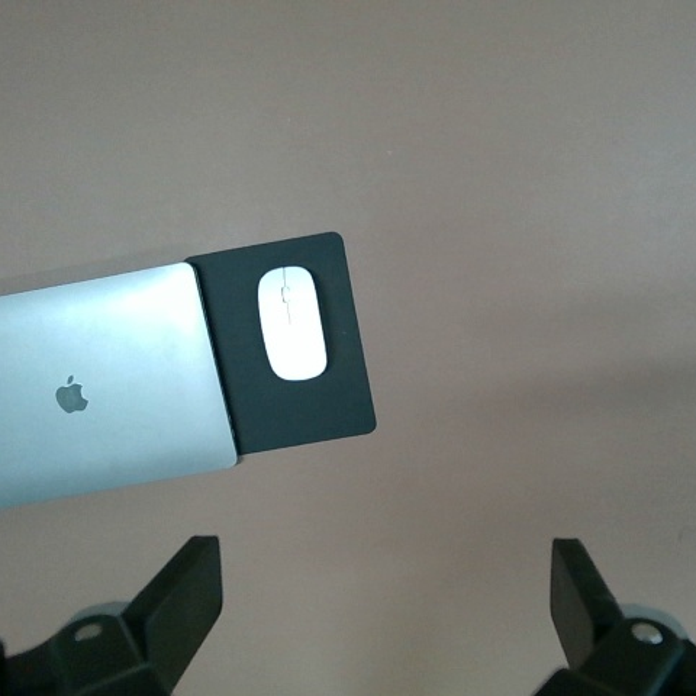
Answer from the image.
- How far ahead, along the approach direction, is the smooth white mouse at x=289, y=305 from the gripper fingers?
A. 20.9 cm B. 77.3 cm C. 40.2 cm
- C
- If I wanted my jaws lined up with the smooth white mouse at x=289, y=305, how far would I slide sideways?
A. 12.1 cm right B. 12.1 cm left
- B
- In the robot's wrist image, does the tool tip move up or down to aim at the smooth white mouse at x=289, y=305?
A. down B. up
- B
